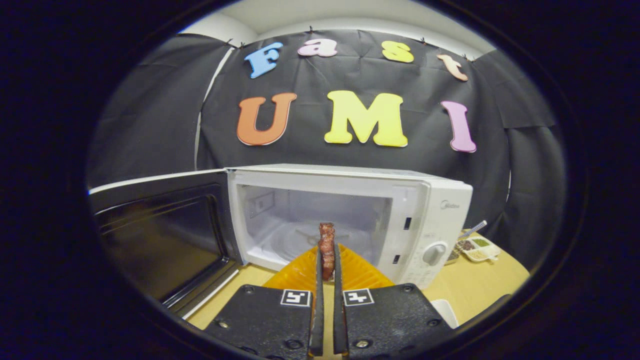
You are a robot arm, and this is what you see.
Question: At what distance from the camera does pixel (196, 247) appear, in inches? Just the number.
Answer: 6.9

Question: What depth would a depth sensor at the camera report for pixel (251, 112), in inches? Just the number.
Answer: 25.4

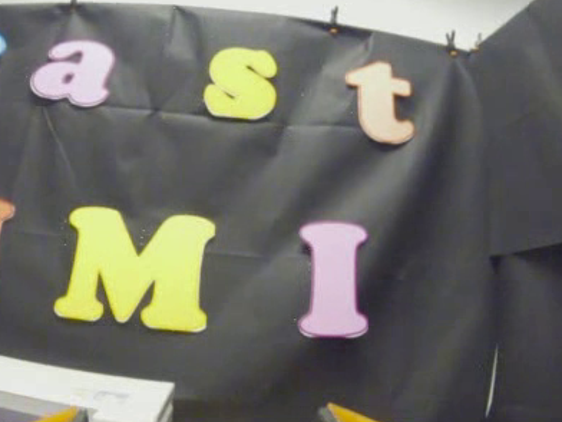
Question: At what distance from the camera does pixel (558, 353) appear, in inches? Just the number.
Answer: 32.2

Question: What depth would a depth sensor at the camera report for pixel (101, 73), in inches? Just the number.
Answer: 45.5

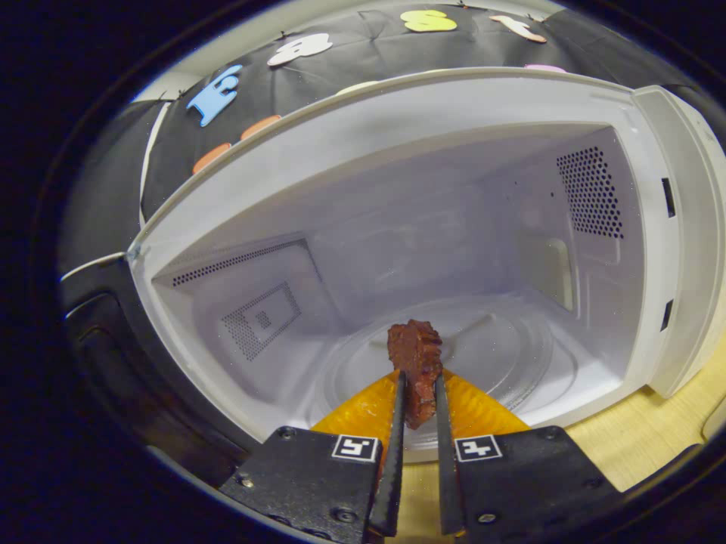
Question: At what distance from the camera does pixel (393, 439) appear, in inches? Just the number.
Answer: 2.6

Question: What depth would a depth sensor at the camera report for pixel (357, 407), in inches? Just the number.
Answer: 3.7

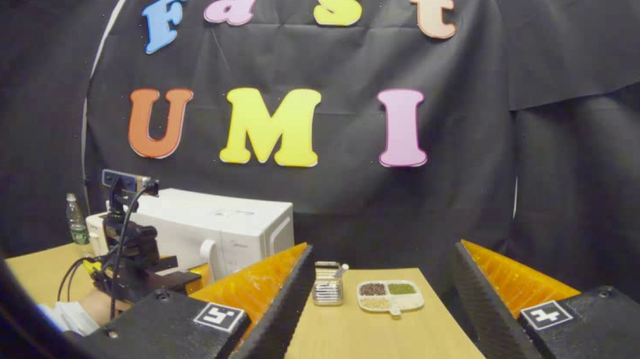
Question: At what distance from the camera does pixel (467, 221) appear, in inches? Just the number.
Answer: 34.9

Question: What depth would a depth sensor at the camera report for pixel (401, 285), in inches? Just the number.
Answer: 27.3

